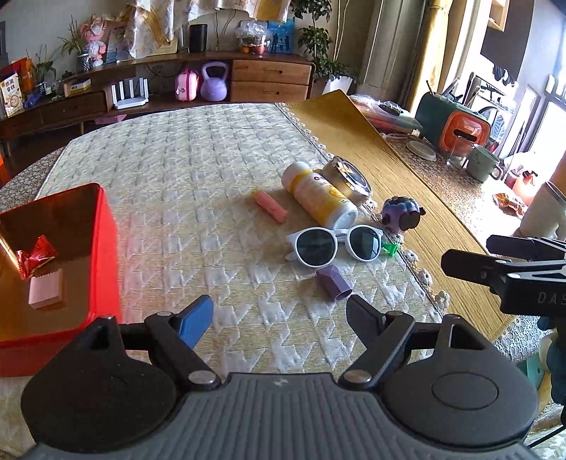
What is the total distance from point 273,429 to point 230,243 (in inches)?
9.83

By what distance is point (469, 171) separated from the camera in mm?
546

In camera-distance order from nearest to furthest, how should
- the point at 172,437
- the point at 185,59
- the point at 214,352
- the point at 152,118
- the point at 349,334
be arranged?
the point at 172,437 → the point at 214,352 → the point at 349,334 → the point at 152,118 → the point at 185,59

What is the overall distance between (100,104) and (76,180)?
1.471 meters

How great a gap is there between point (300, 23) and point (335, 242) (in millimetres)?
1852

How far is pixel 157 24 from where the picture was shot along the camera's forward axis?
3.793ft

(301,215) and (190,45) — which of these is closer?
(301,215)

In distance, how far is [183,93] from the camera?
1405 millimetres

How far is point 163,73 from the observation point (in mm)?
1504

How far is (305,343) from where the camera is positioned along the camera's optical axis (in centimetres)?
21.5

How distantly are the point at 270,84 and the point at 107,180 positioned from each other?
1434mm

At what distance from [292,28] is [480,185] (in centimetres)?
166.9

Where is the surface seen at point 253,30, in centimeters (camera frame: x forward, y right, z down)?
(127.4, -16.4, -127.2)

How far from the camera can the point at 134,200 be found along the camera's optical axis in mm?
316

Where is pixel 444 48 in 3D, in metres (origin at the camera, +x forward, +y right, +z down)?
(1.098, 1.025, -1.173)

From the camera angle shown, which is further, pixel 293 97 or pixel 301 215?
pixel 293 97

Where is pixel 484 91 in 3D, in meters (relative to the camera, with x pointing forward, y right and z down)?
(1.351, 1.574, -1.116)

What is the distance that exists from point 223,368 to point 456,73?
1968 mm

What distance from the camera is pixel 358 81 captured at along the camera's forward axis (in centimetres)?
160.6

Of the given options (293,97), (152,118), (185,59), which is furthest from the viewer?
(293,97)

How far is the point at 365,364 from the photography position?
6.4 centimetres

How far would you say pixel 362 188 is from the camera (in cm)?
33.4

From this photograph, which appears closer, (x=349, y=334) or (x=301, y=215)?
(x=349, y=334)
